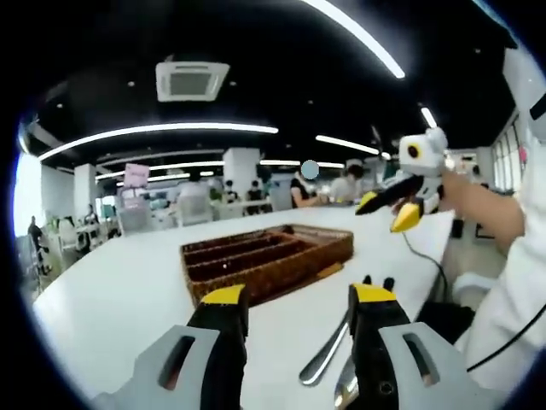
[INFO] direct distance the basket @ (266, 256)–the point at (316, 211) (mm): 931
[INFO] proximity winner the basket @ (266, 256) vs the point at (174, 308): point at (174, 308)
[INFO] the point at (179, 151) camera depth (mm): 3525
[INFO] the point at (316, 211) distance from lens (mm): 1245
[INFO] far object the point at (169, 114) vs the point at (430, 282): point at (169, 114)
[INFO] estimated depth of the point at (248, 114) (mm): 2939
